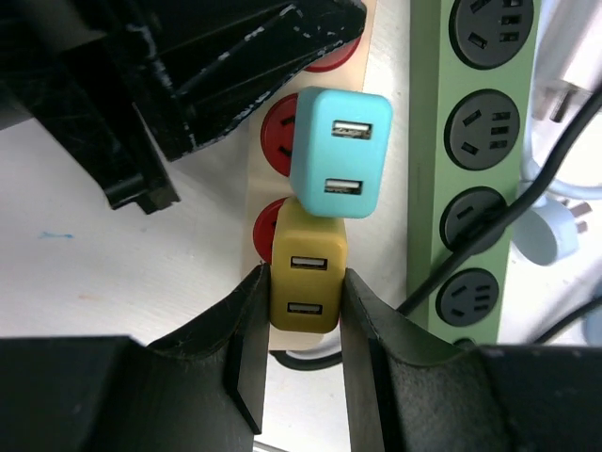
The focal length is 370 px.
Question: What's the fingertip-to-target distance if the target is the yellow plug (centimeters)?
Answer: 2.5 centimeters in a straight line.

